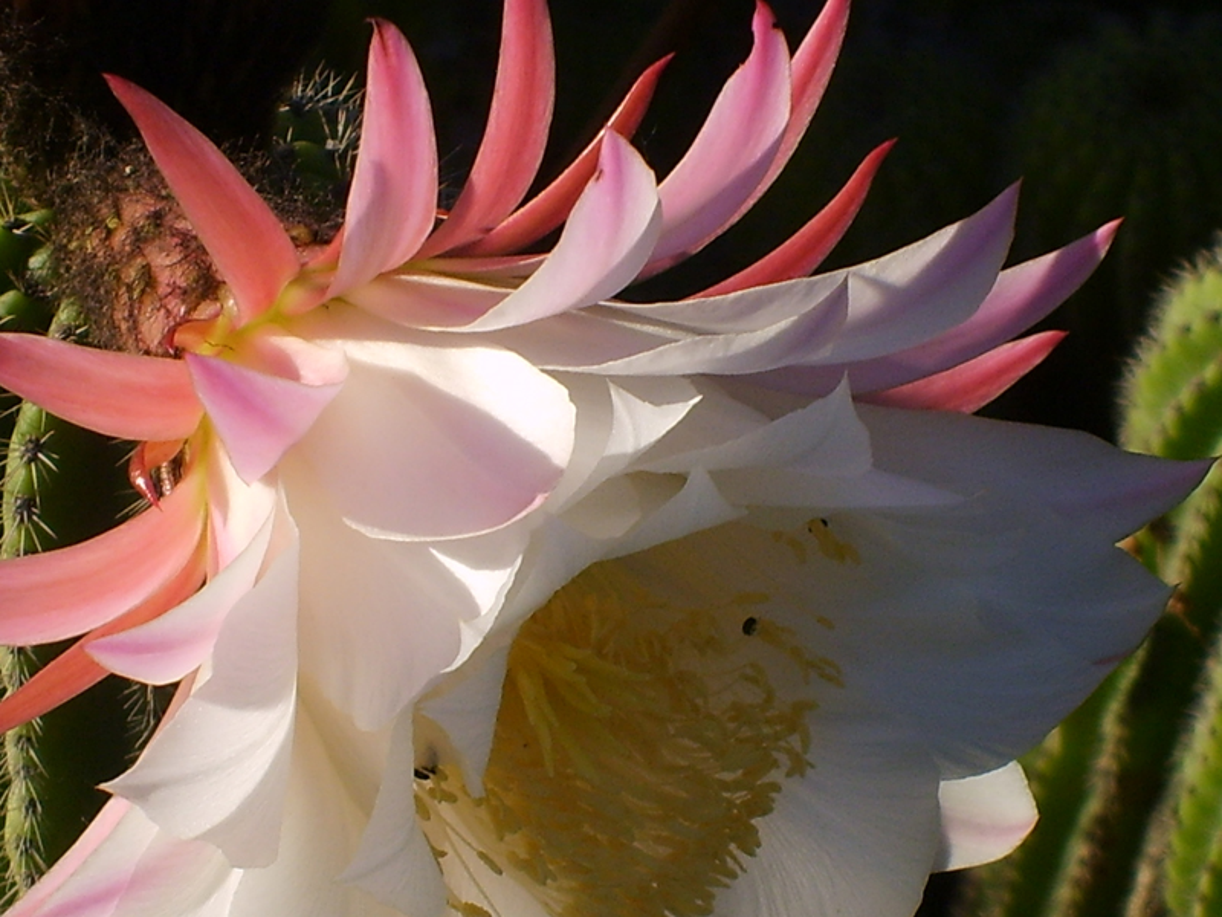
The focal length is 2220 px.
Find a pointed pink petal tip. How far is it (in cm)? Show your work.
Location: (390, 165)
Edge pixels: (371, 278), (402, 34)
Apparent size = √((402 − 371)² + (278 − 34)²) = 246 px
Physical size ≈ 3.6 cm
Distance from the camera = focal length × physical size ÷ apparent size = 2220 × 3.6 ÷ 246 = 32.5 cm
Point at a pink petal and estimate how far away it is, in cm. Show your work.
Location: (995, 312)
Edge pixels: (854, 388), (1117, 226)
Apparent size = √((1117 − 854)² + (388 − 226)²) = 309 px
Physical size ≈ 5.1 cm
Distance from the camera = focal length × physical size ÷ apparent size = 2220 × 5.1 ÷ 309 = 36.6 cm
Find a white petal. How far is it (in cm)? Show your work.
Location: (1033, 466)
Edge pixels: (862, 417), (1186, 494)
Apparent size = √((1186 − 862)² + (494 − 417)²) = 333 px
Physical size ≈ 5.5 cm
Distance from the camera = focal length × physical size ÷ apparent size = 2220 × 5.5 ÷ 333 = 36.7 cm
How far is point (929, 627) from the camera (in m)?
0.376
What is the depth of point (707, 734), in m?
0.382
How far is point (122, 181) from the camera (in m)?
0.371
